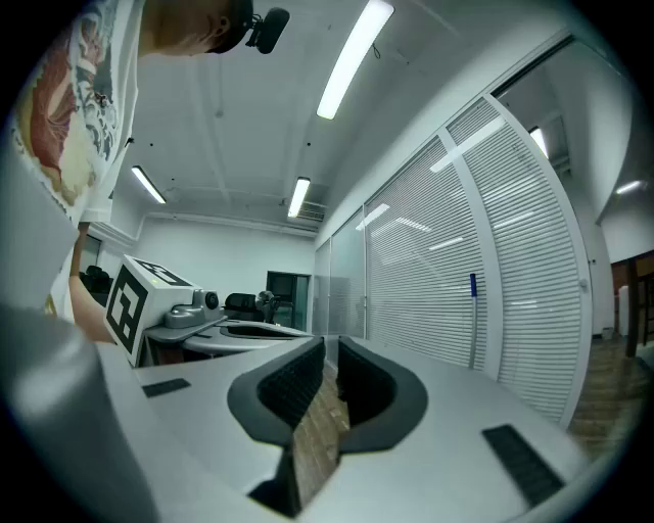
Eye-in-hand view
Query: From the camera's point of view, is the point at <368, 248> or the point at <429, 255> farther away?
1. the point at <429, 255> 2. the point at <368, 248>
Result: 2. the point at <368, 248>
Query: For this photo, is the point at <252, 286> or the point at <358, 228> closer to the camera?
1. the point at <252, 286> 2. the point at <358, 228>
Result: 2. the point at <358, 228>
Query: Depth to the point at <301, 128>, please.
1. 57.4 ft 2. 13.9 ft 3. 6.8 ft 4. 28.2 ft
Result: 3. 6.8 ft
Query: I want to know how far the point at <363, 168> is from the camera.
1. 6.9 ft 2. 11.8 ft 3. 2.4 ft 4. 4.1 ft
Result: 1. 6.9 ft
